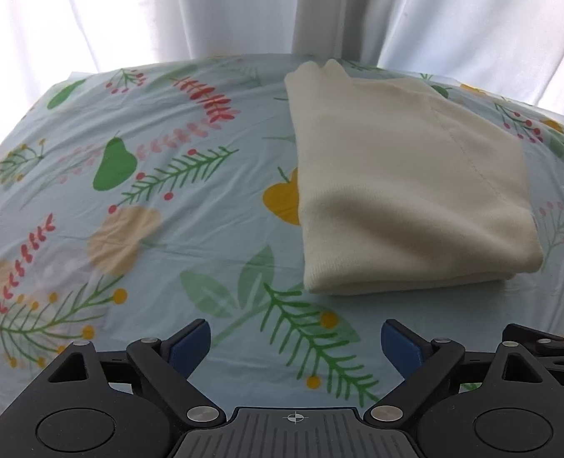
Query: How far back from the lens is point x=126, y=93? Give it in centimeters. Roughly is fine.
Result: approx. 39 cm
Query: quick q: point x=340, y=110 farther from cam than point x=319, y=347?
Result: yes
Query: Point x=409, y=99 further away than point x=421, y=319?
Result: yes
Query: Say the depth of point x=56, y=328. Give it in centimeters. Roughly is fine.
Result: approx. 22 cm
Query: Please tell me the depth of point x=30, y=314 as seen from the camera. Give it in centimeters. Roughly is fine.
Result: approx. 22 cm
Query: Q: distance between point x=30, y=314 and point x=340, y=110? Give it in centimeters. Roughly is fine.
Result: approx. 36 cm
